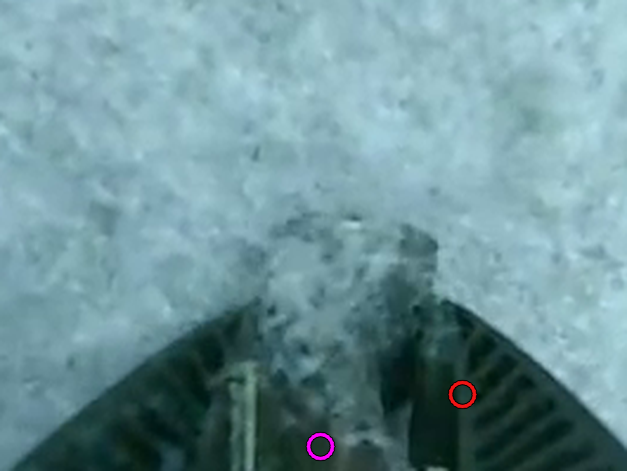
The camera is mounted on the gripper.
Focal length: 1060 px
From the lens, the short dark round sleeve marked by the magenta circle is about 4.5 in away.
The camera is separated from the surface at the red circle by 4.2 in.
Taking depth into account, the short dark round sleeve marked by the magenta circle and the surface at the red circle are 0.7 in apart.
